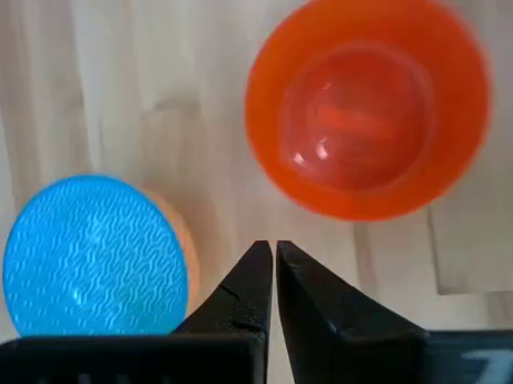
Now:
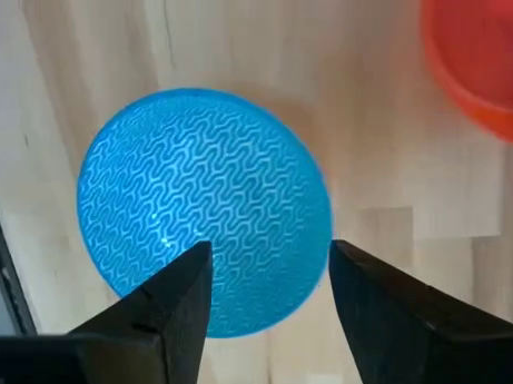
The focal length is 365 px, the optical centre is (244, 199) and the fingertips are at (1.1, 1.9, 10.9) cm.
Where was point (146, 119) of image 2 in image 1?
[64, 197]
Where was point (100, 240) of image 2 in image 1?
[19, 295]
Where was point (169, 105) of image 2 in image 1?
[82, 186]
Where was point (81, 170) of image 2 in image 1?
[10, 236]
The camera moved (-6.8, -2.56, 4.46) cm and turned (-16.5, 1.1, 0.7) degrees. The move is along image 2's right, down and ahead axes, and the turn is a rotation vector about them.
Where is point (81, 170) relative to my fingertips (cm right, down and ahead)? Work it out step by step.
Match in image 1: (10, 236)
Lens distortion: small
With the camera's turn undone = (10, 236) rotated by (16.5, -1.1, -0.7) degrees = (-3, 133)
Disparity in x = -3 - 81 = -84 px
Pixels from centre = -3 - 244 = -247 px
Depth = (focal length × move right - pixels from centre × move ahead) / disparity = (365 × (-6.8) - (-247) × 4.46) / (-84) = (-2482 - (-1101.62)) / (-84) = -1380.38 / (-84) = 16.4 cm
Right of the camera = (x - centre x) × depth / focal length = (81 - 244) × 16.4 / 365 = -7.3 cm
Down from the camera = (y - centre y) × depth / focal length = (170 - 199) × 16.4 / 365 = -1.3 cm
Offset = (right, down, depth) - fingertips = (-7.3, -1.3, 16.4) - (1.1, 1.9, 10.9) = (-8.4, -3.2, 5.5) cm
Is that point where the fingertips would close? no
